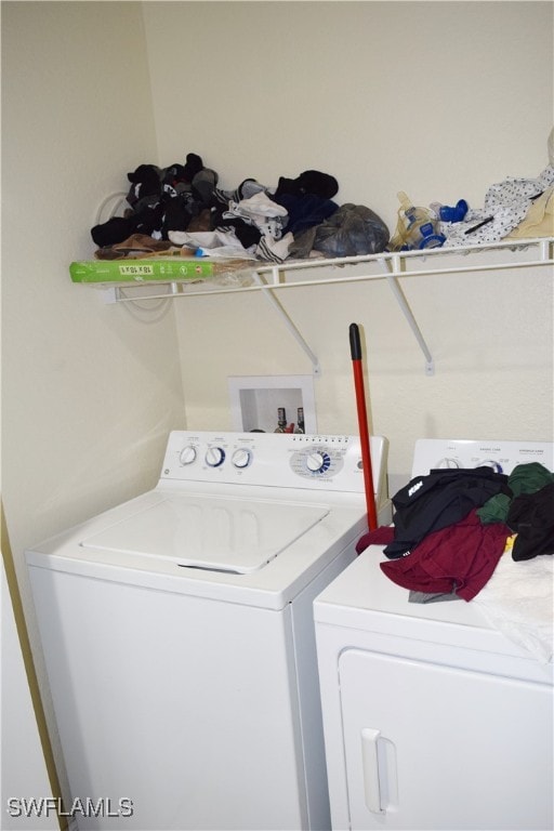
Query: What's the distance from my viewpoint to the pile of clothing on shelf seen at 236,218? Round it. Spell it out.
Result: eight feet
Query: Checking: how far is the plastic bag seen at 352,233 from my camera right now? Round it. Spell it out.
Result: eight feet
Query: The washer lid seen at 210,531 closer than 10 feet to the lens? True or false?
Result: true
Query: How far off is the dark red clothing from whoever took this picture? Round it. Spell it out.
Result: seven feet
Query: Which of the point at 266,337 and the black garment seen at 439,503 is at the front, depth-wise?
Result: the black garment seen at 439,503
